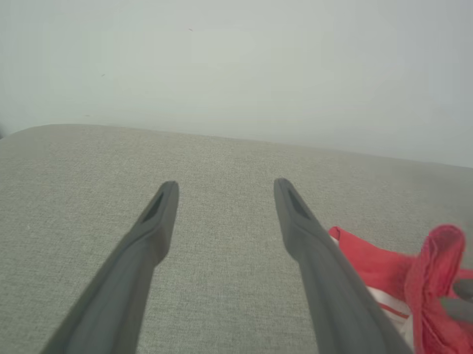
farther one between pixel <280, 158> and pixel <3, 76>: pixel <3, 76>
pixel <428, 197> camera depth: 35.5 centimetres
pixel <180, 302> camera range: 20.2 centimetres
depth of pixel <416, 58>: 53.0 centimetres
